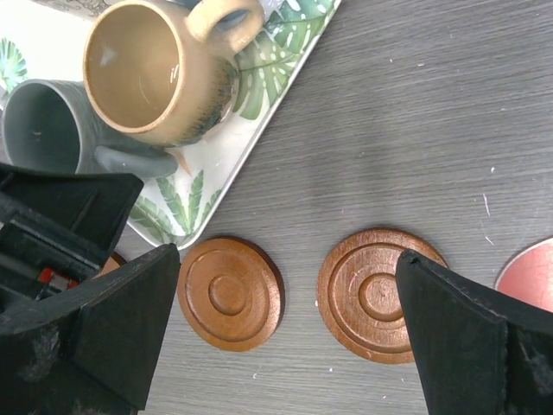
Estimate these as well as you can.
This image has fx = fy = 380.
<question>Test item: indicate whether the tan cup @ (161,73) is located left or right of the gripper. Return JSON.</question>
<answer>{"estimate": "left"}</answer>
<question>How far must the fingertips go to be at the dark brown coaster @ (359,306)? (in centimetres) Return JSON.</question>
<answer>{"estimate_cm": 17.5}</answer>
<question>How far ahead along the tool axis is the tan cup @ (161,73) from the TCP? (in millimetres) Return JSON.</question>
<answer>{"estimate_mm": 195}</answer>
